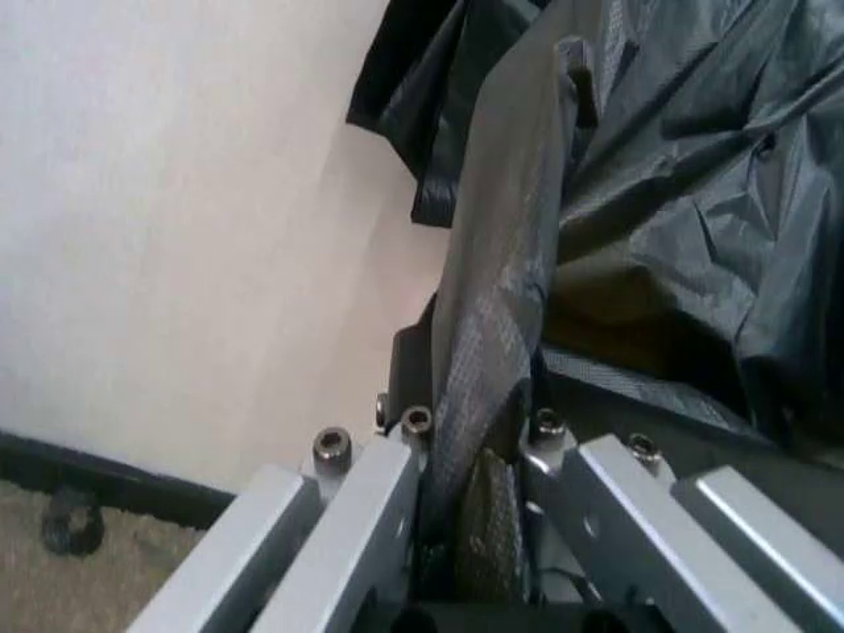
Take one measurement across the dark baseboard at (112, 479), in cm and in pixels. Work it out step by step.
True size ≈ 4.2 cm
Opposite edges: (106, 505), (117, 463)
Size in pixels = √((117 − 106)² + (505 − 463)²) = 43 px
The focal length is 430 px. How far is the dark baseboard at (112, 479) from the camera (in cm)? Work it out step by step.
Depth = focal length × true size / size in pixels = 430 × 4.2 / 43 = 42.0 cm
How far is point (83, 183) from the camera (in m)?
0.296
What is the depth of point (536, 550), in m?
0.094
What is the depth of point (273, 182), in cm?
31.4
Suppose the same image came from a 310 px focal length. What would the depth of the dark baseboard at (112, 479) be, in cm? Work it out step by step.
Depth = focal length × true size / size in pixels = 310 × 4.2 / 43 = 30.3 cm
